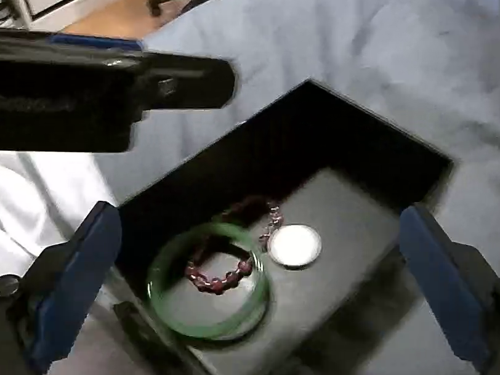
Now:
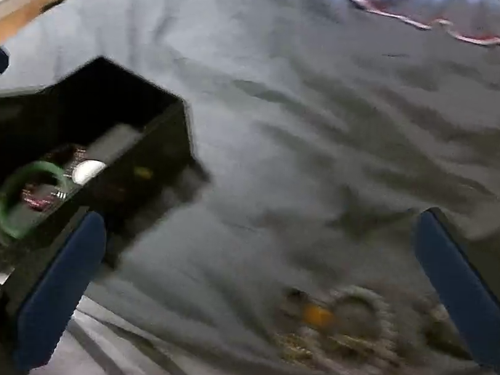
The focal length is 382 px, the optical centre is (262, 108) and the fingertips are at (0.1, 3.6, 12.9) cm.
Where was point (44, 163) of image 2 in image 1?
[219, 225]
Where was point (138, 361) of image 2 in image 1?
out of view
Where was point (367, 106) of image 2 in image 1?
out of view
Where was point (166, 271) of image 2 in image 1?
out of view
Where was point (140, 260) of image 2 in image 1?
[383, 373]
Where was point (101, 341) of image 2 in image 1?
out of view
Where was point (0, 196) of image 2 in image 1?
[154, 272]
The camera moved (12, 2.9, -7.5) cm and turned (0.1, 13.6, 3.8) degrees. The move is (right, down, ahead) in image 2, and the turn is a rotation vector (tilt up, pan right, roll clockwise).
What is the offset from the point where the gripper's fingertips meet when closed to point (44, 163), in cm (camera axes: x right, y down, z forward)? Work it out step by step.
In image 1: (219, 225)
Lens distortion: too large to triangulate
Depth ≈ 29.4 cm
Right of the camera ≈ -19.2 cm
Down from the camera ≈ 4.8 cm
Offset = (right, down, depth) - fingertips = (-19.2, 4.8, 29.4) - (0.1, 3.6, 12.9) = (-19.3, 1.2, 16.5) cm
Between the fingers? no
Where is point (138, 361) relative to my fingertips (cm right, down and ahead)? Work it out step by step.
In image 1: out of view, so can't triangulate
Depth ≈ 18.3 cm
Right of the camera ≈ -7.4 cm
Down from the camera ≈ 15.1 cm
Offset = (right, down, depth) - fingertips = (-7.4, 15.1, 18.3) - (0.1, 3.6, 12.9) = (-7.5, 11.5, 5.4) cm
Between the fingers? no
